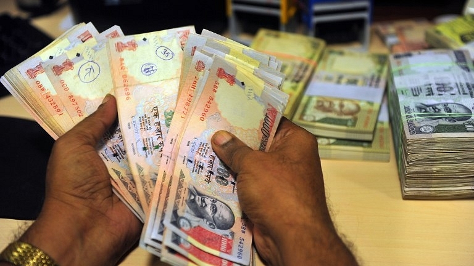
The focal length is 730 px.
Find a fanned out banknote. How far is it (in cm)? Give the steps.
Pixel: (147, 98)
Opposite edges: (143, 209), (152, 32)
Size in the image = sqrt((152 - 143)**2 + (209 - 32)**2) = 177 px
Physical size ~ 15.7 cm
Depth = focal length * physical size / size in the image = 730 * 15.7 / 177 = 64.8 cm
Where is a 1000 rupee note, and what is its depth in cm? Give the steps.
Pixel: (208, 171)
Opposite edges: (201, 249), (240, 71)
Size in the image = sqrt((240 - 201)**2 + (249 - 71)**2) = 182 px
Physical size ~ 15.3 cm
Depth = focal length * physical size / size in the image = 730 * 15.3 / 182 = 61.4 cm
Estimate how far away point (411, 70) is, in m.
0.721
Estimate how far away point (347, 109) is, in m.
0.734
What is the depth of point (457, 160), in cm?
63.4
